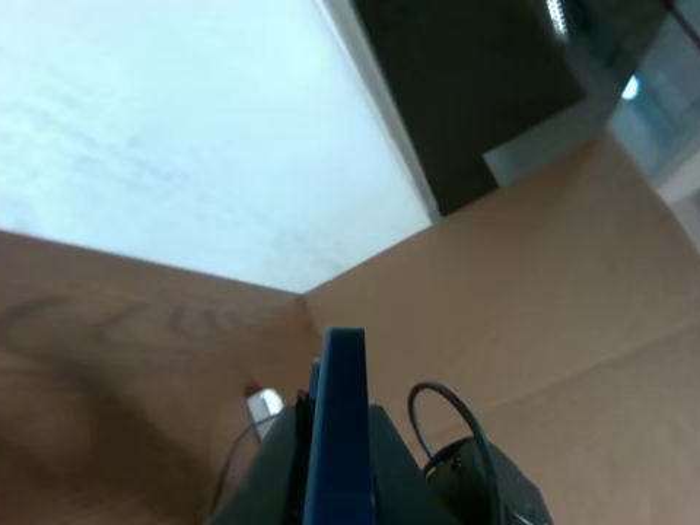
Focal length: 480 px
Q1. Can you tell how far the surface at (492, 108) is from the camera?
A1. 87.7 cm.

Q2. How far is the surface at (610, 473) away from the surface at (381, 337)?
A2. 51.6 cm.

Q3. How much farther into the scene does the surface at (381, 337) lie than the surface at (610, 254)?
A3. 14.4 cm.

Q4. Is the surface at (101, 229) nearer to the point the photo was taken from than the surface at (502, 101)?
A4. Yes.

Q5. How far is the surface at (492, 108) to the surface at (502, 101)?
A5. 2.1 cm.

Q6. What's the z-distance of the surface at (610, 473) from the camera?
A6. 90.7 cm.

